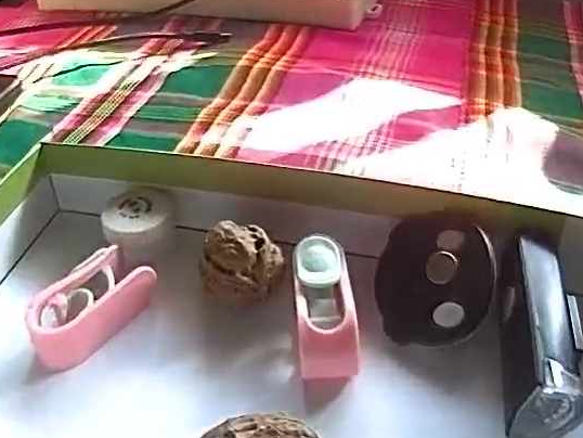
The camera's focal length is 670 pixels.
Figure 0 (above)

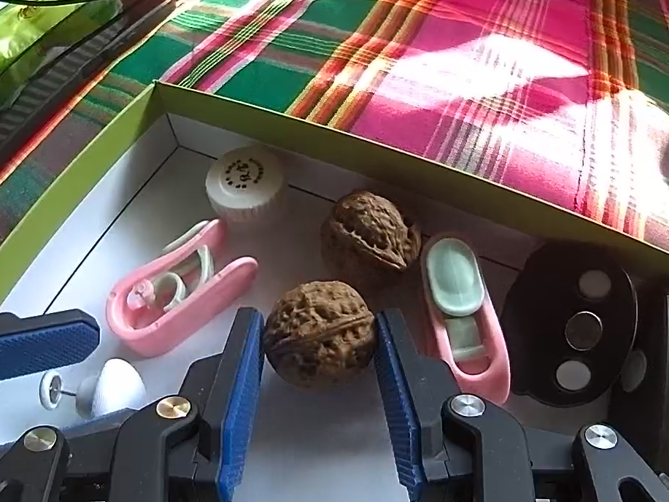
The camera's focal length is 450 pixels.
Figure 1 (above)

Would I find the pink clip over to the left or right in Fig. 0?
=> left
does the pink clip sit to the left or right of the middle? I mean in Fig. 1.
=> left
